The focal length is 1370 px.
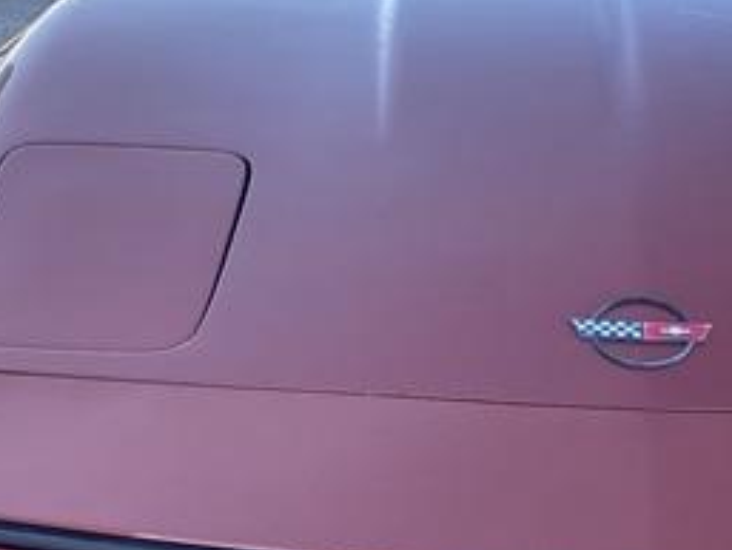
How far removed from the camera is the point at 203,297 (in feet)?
4.87

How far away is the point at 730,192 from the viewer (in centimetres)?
153

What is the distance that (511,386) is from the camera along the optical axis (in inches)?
53.6

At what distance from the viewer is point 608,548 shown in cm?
125

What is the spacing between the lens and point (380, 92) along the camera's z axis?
1721 millimetres

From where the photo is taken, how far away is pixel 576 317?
140 centimetres

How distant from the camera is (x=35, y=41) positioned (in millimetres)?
1938

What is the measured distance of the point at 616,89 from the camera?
5.54ft

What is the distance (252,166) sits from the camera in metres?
1.62
